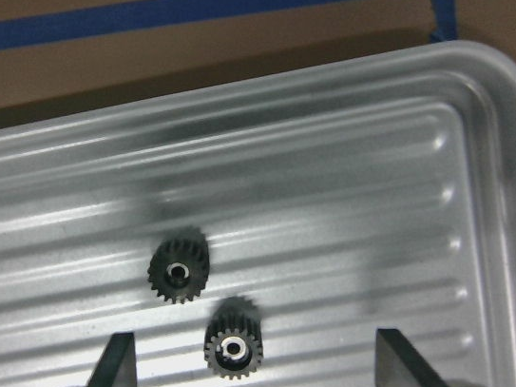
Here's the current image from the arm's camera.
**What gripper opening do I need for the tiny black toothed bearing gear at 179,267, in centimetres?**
2.1 centimetres wide.

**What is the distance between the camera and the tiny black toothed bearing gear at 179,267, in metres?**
I'd say 0.159 metres.

